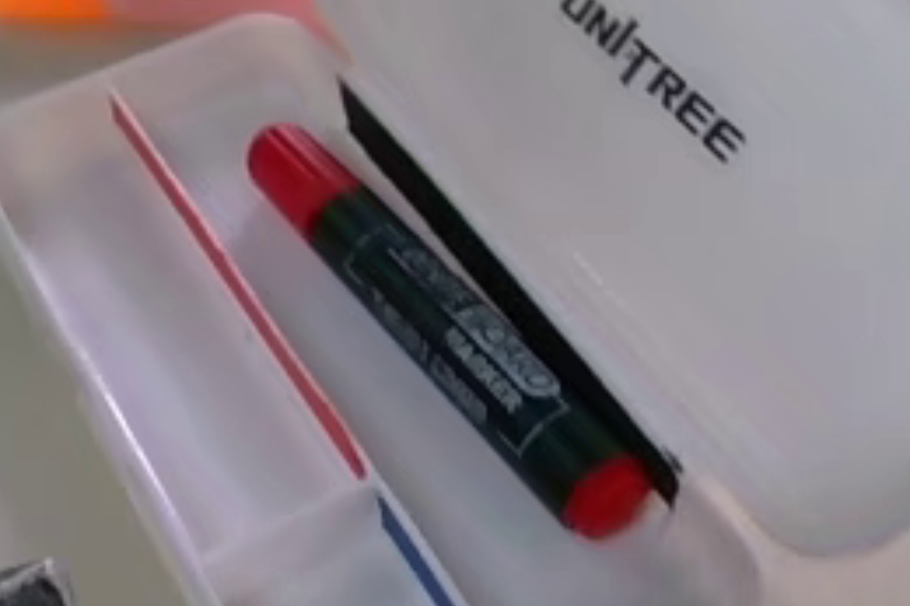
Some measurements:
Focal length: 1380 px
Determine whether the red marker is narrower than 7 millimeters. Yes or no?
no
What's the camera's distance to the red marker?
251 millimeters
